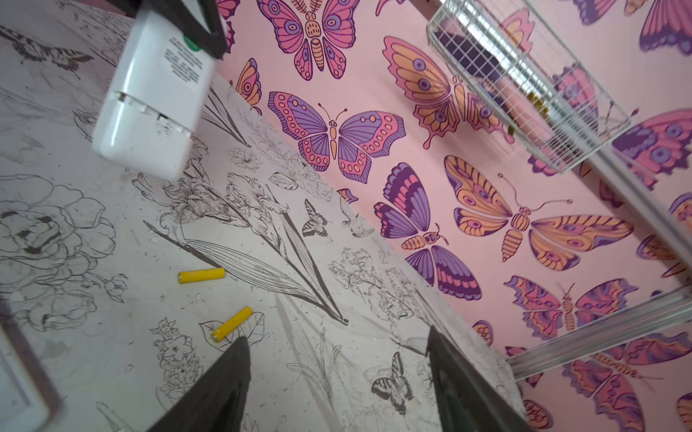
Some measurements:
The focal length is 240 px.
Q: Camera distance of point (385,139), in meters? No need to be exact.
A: 0.56m
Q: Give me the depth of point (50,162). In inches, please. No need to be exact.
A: 9in
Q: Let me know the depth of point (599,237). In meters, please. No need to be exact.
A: 0.51m
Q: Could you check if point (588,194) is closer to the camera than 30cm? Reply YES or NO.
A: NO
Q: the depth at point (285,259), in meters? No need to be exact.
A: 0.35m
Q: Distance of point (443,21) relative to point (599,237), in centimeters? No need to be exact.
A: 53cm
